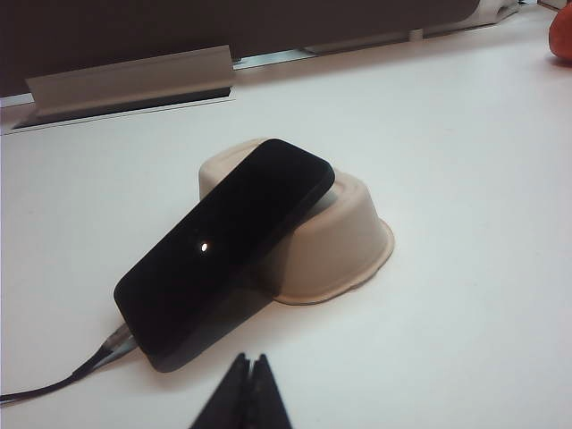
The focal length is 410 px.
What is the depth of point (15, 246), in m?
0.389
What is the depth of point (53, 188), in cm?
47.6
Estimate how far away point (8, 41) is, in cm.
70.4
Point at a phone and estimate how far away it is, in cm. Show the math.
Pixel: (188, 294)
Edges: (138, 345), (326, 162)
Span in pixels = sqrt((326 - 138)^2 + (345 - 162)^2) = 262 px
True span: about 16.3 cm
Distance = focal length * true span / span in pixels = 410 * 16.3 / 262 = 25.5 cm
